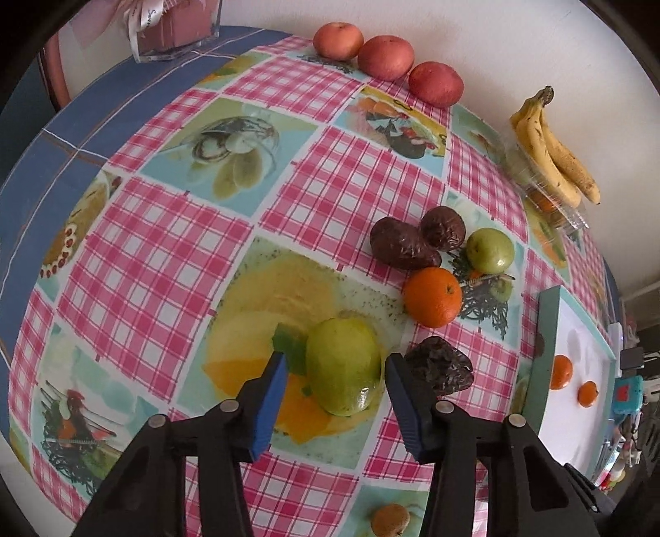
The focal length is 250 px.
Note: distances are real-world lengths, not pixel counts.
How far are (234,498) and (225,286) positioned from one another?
4.33 inches

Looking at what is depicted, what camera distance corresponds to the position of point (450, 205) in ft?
0.623

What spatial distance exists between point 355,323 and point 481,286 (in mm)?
125

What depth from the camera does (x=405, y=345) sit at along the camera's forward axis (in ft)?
0.487

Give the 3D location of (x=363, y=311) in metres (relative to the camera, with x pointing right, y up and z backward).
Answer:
(0.017, -0.012, -0.147)

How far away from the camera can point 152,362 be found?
4.25 inches

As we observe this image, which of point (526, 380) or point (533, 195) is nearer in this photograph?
point (526, 380)

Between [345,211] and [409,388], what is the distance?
119mm

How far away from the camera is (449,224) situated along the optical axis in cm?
15.4

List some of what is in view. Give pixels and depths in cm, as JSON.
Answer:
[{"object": "wrinkled dark fruit", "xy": [439, 369], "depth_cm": 11.9}, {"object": "green fruit", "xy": [344, 365], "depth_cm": 10.8}]

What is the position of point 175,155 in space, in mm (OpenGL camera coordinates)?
(-120, 102, -143)

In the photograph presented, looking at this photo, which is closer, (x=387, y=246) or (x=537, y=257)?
(x=387, y=246)

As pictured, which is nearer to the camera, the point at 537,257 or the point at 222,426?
the point at 222,426

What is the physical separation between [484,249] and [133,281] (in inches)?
9.04

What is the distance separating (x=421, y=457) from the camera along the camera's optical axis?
0.201 feet

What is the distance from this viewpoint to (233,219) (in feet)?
0.466

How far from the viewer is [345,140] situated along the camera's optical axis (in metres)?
0.181

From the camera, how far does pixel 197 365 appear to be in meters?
0.115
